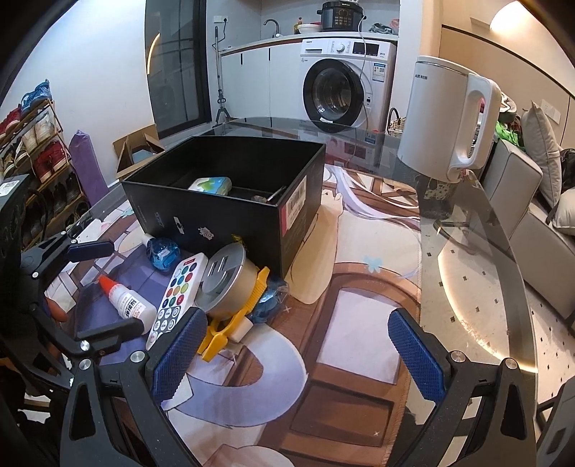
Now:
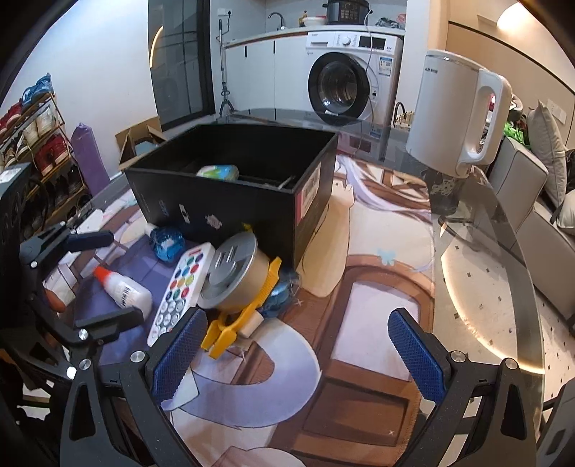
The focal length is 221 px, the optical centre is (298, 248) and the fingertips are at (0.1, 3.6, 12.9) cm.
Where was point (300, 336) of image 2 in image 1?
[288, 341]
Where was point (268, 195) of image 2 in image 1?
[255, 208]
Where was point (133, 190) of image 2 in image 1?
[130, 201]
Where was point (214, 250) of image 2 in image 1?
[207, 259]
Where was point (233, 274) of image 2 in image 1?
[223, 283]
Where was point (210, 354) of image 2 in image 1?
[204, 357]
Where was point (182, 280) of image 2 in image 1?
[177, 288]
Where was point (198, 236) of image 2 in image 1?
[193, 246]
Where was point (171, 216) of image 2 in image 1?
[167, 227]
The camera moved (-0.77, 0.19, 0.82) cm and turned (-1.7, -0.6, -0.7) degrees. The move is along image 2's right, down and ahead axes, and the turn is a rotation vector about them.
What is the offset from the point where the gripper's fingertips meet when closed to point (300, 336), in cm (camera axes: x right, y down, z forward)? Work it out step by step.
Same point in image 1: (288, 341)
Lens distortion: too large to triangulate
Estimated depth: about 13.6 cm
Right of the camera: about 0.1 cm
Down from the camera: about 5.7 cm
From the fingertips = (right, down, depth) - fingertips = (0.1, 5.7, 13.6) - (0.1, 3.6, 12.9) = (0.0, 2.1, 0.7) cm
Would closing now pinch that exact spot? no
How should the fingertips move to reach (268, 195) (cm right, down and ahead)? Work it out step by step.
Same point in image 1: (255, 208)
Lens distortion: too large to triangulate
Estimated depth: about 12.1 cm
Right of the camera = (x - centre x) * depth / focal length = (268 - 298) * 12.1 / 221 = -1.6 cm
Down from the camera = (y - centre y) * depth / focal length = (195 - 248) * 12.1 / 221 = -2.9 cm
From the fingertips = (right, down, depth) - fingertips = (-1.6, -2.9, 12.1) - (0.1, 3.6, 12.9) = (-1.7, -6.5, -0.8) cm
Would closing now pinch that exact spot? no
